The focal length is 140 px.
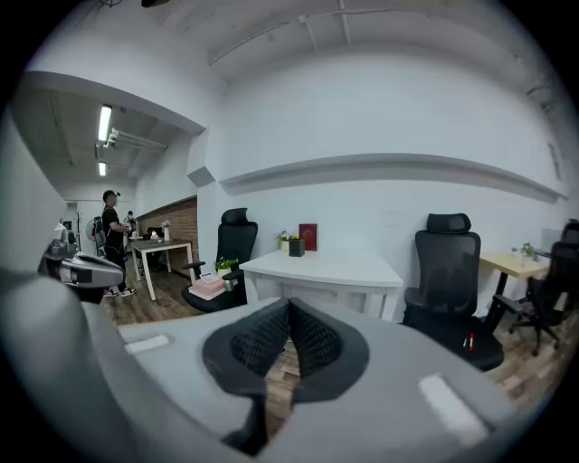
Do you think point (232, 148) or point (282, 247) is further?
point (232, 148)

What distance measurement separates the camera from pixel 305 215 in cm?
119.4

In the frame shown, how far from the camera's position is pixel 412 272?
34.25 inches

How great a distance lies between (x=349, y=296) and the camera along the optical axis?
106.2 centimetres

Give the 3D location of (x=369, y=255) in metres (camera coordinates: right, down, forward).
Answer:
(0.541, 0.175, 0.856)

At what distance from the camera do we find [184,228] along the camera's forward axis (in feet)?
6.677

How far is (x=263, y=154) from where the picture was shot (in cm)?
114.1

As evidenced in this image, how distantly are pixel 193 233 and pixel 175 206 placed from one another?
0.836 metres

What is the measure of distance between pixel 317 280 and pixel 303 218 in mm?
710

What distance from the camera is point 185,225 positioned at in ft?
6.579

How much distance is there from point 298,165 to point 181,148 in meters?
2.291

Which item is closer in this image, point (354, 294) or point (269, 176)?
point (354, 294)

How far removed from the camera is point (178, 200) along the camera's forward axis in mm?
1834

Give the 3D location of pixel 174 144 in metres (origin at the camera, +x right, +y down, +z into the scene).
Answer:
(-2.313, -1.707, 1.951)

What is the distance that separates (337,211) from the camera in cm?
108.6

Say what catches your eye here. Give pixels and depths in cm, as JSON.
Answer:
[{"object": "white table", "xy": [321, 269], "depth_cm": 66.2}, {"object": "black office chair", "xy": [234, 243], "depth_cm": 127.2}, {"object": "small potted plant", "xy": [282, 238], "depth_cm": 114.0}, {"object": "brick wall", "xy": [180, 222], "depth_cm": 207.5}, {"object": "pink box", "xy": [207, 288], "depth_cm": 89.7}, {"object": "red book", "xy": [309, 236], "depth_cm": 109.6}]

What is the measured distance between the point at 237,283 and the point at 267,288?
0.425m

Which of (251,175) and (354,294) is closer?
(354,294)
